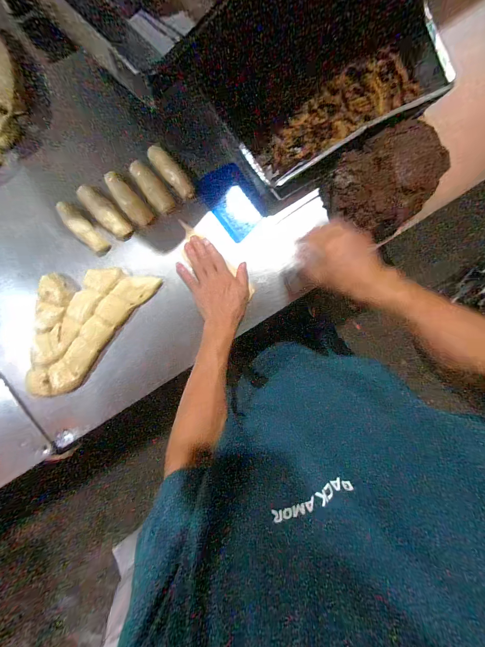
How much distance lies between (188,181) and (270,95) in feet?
0.65

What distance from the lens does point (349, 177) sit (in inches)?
18.20

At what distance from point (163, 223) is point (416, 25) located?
1.704ft

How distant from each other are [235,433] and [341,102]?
0.57m

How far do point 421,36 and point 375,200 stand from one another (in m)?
0.26

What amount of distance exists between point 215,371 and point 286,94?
482 millimetres

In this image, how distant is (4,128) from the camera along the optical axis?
1.480 ft

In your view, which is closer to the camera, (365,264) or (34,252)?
(365,264)

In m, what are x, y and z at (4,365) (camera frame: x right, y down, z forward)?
(-0.454, 0.081, 0.514)

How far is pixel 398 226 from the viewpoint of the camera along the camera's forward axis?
49.3 centimetres

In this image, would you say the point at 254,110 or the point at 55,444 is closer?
the point at 254,110

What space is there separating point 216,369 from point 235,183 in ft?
1.10

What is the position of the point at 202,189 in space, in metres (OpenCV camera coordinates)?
(-0.073, -0.243, 0.488)

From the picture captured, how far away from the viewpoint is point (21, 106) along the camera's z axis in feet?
1.49

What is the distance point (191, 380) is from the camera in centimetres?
42.1

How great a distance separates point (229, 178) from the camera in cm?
48.8

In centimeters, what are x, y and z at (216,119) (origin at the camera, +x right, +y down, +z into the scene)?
(-4.5, -34.9, 46.0)

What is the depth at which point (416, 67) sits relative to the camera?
0.45 m

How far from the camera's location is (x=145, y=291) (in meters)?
0.49

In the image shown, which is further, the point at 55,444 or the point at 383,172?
the point at 55,444

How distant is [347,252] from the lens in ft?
1.15
